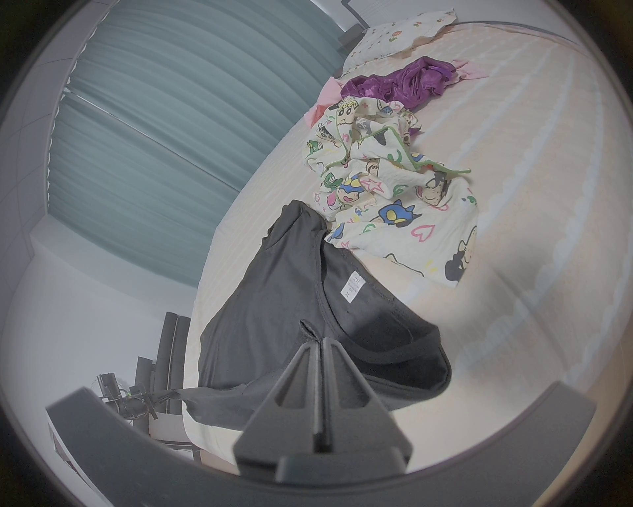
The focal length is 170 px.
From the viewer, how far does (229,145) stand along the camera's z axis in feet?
3.943

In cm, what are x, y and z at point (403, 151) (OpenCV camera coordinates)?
(7.1, -8.4, 11.8)

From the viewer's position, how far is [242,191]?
3.812 feet

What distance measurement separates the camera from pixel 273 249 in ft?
1.131

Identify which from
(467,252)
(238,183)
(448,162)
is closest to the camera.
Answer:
(467,252)

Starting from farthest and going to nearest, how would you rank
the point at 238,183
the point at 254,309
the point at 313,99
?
the point at 238,183, the point at 313,99, the point at 254,309

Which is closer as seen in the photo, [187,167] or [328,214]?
[328,214]

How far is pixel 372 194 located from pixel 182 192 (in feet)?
6.011

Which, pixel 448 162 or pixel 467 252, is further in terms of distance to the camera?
pixel 448 162

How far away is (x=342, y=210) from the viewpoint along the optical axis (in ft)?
0.748

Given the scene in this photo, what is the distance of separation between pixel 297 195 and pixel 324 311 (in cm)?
30.2

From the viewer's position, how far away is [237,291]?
1.327 feet

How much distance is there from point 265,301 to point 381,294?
221 millimetres

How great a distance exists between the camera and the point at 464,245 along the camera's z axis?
12.2 cm

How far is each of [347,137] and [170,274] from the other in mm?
2670

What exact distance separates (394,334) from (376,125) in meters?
0.209

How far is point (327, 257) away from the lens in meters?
0.234

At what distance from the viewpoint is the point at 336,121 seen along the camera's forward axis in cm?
17.9

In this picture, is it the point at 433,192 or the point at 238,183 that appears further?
the point at 238,183

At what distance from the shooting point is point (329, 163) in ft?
0.807

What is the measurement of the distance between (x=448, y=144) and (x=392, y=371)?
0.911ft

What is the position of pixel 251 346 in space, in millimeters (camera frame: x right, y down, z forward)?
(-119, 168, 279)

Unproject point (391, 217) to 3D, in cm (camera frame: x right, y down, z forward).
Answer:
(8.6, -4.2, 18.2)
